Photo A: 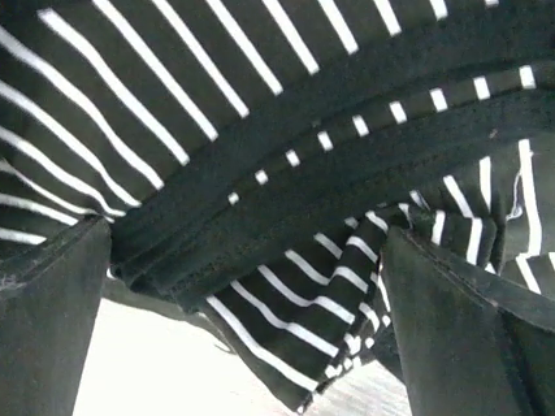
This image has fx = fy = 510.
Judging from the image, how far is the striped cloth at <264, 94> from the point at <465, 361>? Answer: about 7.2 cm
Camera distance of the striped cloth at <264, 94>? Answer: about 12.2 cm
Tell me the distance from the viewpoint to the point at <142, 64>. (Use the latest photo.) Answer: about 11.6 cm
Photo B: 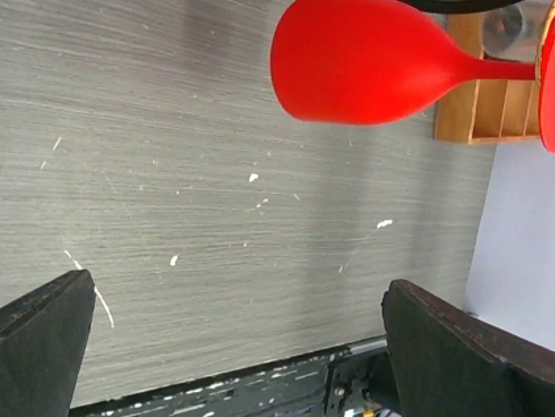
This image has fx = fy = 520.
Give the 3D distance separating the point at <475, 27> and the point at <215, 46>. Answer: about 37.3 cm
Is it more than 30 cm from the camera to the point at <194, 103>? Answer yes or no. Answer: yes
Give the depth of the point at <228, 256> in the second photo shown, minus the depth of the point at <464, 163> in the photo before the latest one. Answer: 33.9 cm
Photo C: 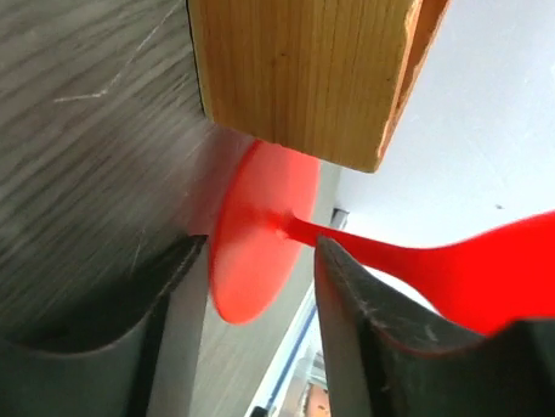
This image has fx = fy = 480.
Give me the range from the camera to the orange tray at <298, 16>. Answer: about 9.2 cm
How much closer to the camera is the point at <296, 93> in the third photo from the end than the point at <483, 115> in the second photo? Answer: 60.2 cm
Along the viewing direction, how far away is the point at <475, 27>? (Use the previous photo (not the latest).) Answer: about 63.8 cm
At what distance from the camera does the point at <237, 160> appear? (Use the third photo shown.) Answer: about 16.2 cm
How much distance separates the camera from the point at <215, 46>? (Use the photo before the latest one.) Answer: about 41.7 cm
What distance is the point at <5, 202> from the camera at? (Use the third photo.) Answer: about 7.4 cm
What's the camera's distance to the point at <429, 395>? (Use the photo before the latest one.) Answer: about 11.3 cm
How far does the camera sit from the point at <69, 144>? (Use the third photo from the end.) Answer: about 12.7 cm
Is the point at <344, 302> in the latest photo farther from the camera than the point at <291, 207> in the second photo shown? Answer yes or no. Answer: no
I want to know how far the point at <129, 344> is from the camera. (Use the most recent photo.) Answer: about 7.3 cm
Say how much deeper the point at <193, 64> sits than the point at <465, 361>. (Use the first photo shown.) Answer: about 2.0 cm
